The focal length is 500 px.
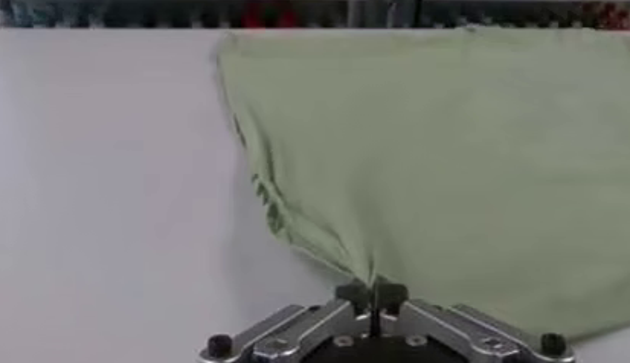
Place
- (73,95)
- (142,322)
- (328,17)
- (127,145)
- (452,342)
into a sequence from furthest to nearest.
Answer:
(328,17)
(73,95)
(127,145)
(142,322)
(452,342)

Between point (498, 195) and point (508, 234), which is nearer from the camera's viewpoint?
point (508, 234)

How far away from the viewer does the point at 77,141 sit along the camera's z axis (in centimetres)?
39.3

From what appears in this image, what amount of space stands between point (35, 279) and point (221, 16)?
1083 mm

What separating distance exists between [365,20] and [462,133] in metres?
0.845

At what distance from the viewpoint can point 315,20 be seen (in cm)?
130.8

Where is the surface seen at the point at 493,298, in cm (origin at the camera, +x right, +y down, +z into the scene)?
(9.6, 6.2, 26.6)

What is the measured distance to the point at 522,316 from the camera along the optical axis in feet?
0.854

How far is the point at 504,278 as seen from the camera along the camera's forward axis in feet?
0.903

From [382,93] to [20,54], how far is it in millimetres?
367

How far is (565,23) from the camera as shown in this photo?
139.1cm

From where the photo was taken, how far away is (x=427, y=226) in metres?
0.304

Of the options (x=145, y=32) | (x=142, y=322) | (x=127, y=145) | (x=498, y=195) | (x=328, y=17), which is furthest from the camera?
(x=328, y=17)

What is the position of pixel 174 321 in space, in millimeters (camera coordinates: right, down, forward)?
(-70, 70, 258)

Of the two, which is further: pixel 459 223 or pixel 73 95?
pixel 73 95

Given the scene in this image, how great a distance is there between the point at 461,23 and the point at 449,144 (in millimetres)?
1045

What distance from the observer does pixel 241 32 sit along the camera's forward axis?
596 millimetres

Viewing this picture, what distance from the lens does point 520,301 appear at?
266 mm

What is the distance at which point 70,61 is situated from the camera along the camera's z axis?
1.660 ft

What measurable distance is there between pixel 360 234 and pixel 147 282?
0.122 meters

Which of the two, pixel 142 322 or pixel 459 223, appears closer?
pixel 142 322

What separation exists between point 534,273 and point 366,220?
0.101 metres

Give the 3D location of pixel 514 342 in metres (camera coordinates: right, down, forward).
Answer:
(0.069, 0.055, 0.170)
